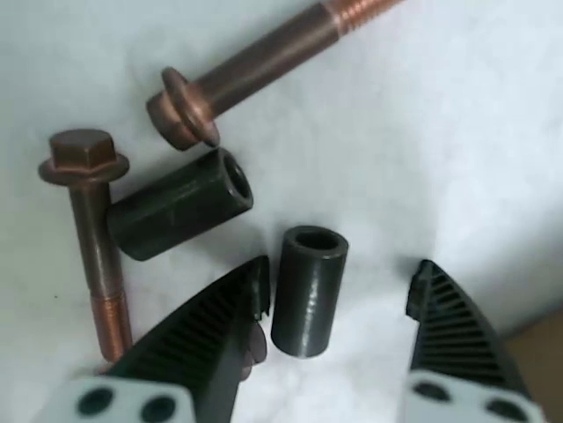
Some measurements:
In this image, is the sleeve at [308, 292] narrower than 0.04 m? (Y/N) Y.
Before I go further, how long is the sleeve at [308, 292], in metres? 0.036
